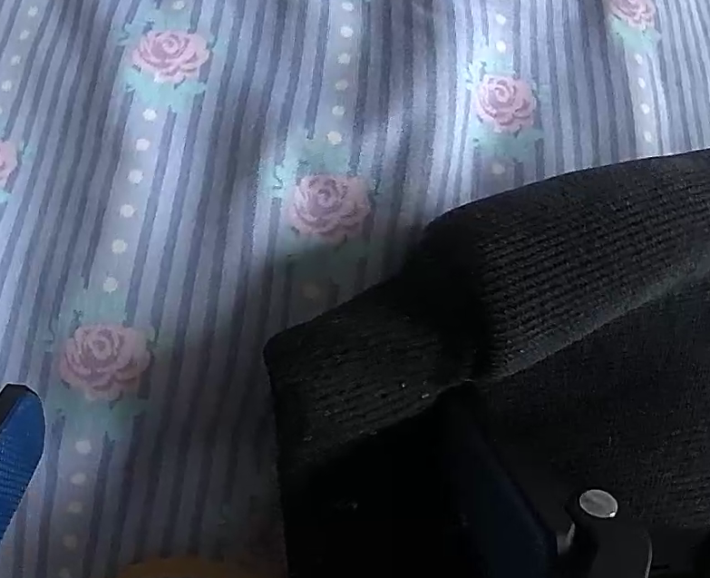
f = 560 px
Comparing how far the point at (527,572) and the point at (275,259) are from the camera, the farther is the point at (275,259).
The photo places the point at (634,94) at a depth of 155 mm.
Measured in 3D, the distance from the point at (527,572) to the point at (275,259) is 89 mm.
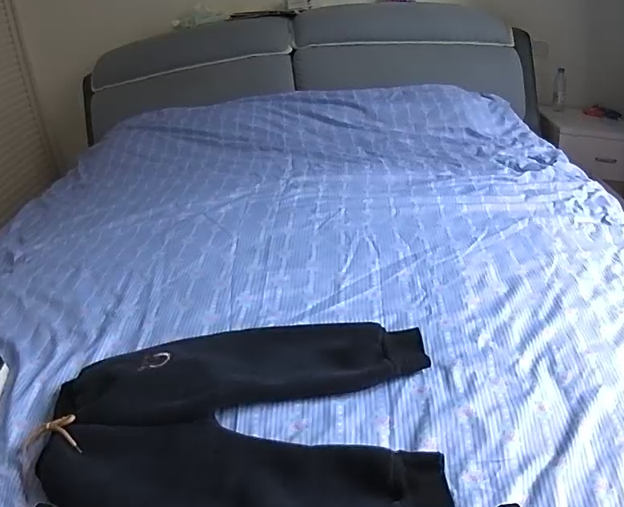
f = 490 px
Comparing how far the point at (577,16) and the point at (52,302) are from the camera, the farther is the point at (577,16).
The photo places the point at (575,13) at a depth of 1818 mm.
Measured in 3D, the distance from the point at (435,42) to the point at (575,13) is 792 mm.
